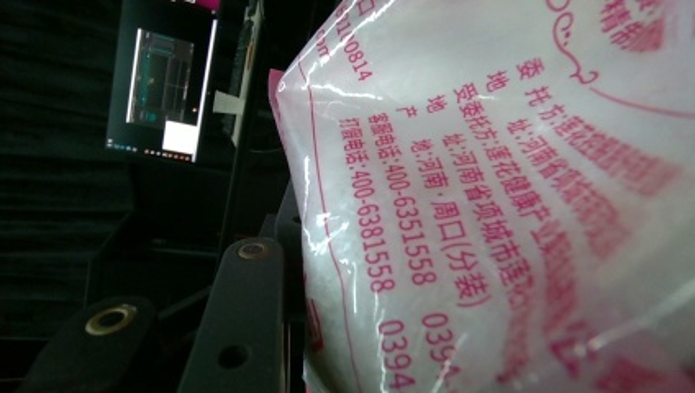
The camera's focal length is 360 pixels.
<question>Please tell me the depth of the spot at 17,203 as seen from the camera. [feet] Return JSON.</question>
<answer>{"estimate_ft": 6.8}</answer>
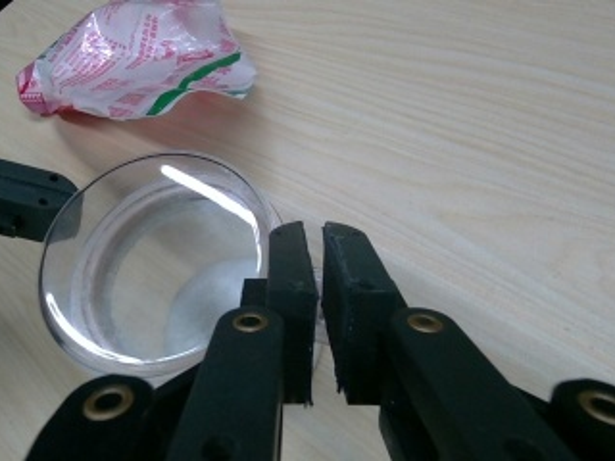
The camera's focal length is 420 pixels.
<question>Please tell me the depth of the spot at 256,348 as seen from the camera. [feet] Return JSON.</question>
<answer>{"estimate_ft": 0.2}</answer>
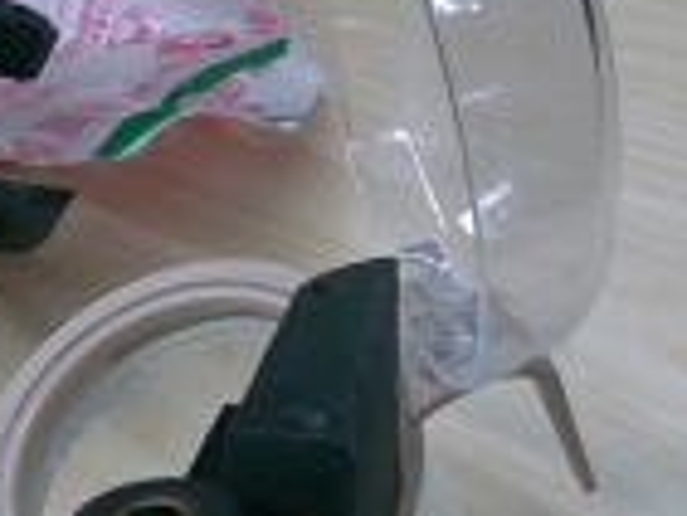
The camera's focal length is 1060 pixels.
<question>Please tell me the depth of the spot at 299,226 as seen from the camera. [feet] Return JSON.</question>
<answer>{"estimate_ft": 1.1}</answer>
